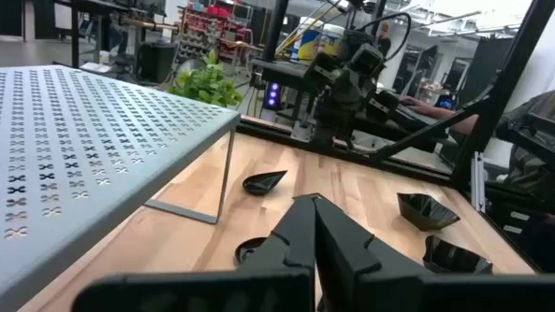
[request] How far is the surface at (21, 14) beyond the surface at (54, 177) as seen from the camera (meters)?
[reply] About 3.349 m
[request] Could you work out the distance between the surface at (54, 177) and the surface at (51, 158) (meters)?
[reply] About 0.020 m
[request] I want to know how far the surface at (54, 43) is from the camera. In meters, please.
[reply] About 3.922 m
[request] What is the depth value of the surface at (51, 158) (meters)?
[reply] About 0.169 m
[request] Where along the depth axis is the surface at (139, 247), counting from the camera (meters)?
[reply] About 0.344 m
